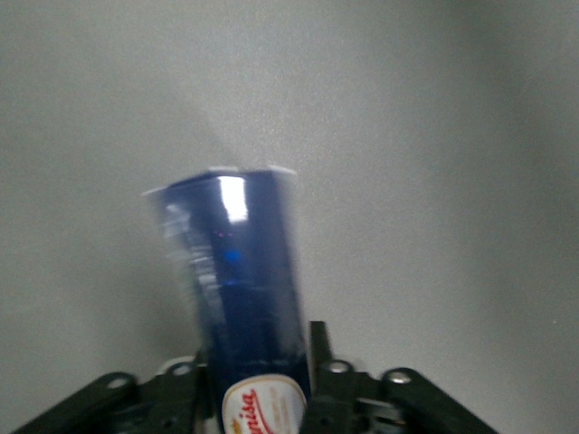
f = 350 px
<question>In this picture, how far from the camera is the cookie box at pixel 239,271 in inches? Digits only.</question>
<answer>4.4</answer>
<question>Determine the distance from the cookie box at pixel 239,271 to the spot at 280,267. (Unit: inches) Digits only.</question>
<answer>0.6</answer>
<question>Estimate, in the real 3D scene, the distance from the spot at 241,193 to the spot at 282,235. (Unit: inches) Digits only.</question>
<answer>0.9</answer>
<question>Need depth of the spot at 409,417 from the camera. (Unit: inches) Digits only.</question>
<answer>3.8</answer>
<question>From where this photo was taken, how far away is the spot at 282,235 in inches? Digits only.</question>
<answer>4.9</answer>
